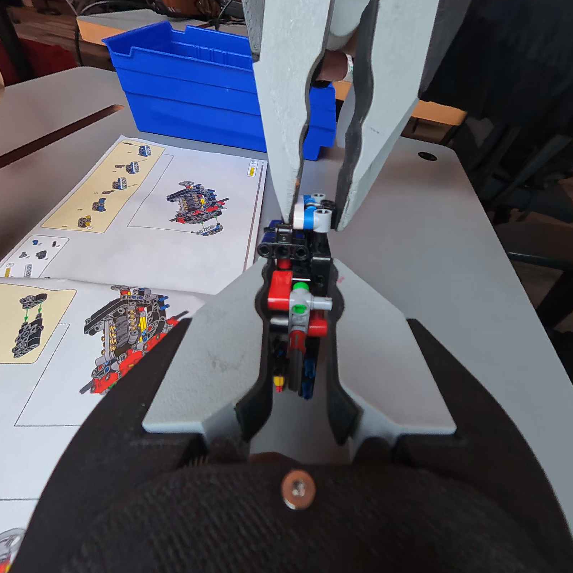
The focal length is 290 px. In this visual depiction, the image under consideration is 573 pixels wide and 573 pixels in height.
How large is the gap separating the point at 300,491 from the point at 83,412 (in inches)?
6.52

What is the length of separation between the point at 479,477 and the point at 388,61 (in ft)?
0.47

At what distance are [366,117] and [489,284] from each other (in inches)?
10.26

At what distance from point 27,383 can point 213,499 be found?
0.19 meters

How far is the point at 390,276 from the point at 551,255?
0.907ft

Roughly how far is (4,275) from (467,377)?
12.08 inches

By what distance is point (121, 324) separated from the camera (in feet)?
0.66

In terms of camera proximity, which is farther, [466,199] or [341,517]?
[466,199]

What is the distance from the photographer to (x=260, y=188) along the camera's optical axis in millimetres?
361

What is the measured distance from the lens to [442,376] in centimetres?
7.2

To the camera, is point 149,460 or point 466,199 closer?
point 149,460

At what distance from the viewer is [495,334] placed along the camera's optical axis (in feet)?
0.82

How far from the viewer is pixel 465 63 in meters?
0.23

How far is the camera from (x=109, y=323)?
201mm

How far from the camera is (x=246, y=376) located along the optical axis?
7.5 centimetres

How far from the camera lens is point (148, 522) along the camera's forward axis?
47 millimetres

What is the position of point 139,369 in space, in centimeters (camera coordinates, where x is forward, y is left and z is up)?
(7.8, 3.8, -2.2)

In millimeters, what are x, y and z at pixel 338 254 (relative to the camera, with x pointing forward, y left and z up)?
(300, -56, 33)

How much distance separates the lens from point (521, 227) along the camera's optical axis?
0.41 m

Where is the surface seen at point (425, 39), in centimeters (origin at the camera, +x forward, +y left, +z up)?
(11.4, -5.7, 9.9)
